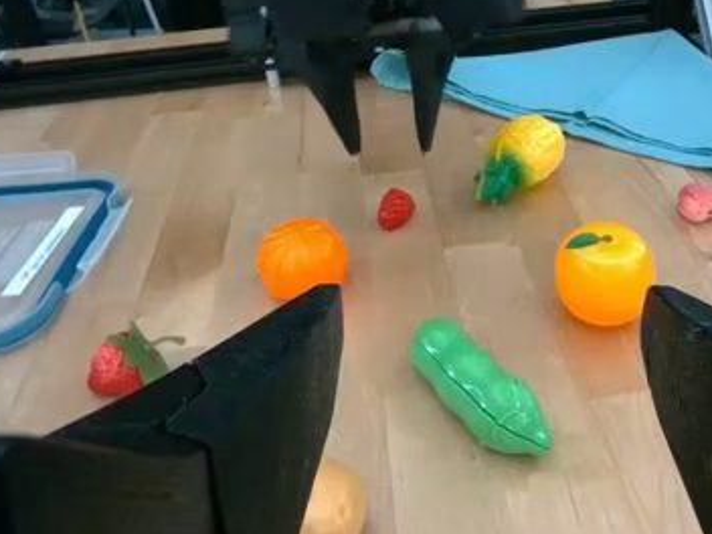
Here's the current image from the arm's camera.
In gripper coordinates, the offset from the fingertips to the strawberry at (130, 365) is 6.3 inches left, 5.2 inches down and 7.0 inches forward.
